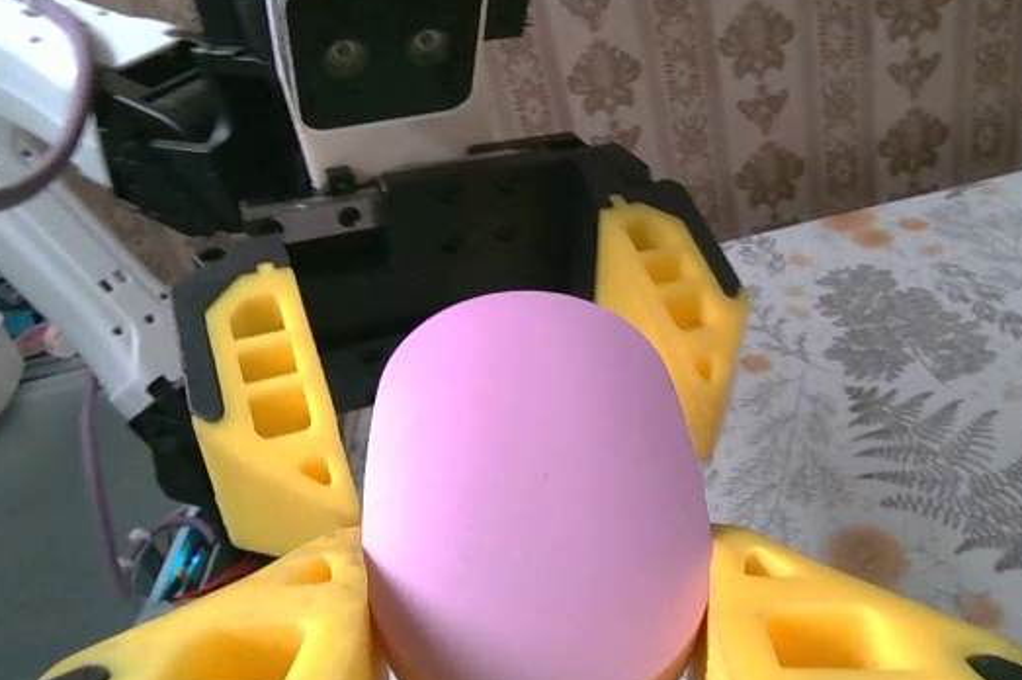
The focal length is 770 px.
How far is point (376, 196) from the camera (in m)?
0.194
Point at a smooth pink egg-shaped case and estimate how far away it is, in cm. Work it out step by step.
Position in the image: (540, 524)
Opposite edges: (364, 521), (708, 521)
Span in the image = 708 - 364 = 344 px
Physical span ≈ 3.9 cm
Depth = focal length × physical span / span in the image = 770 × 3.9 / 344 = 8.7 cm
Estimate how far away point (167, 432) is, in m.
0.446
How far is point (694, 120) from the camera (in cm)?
72.8
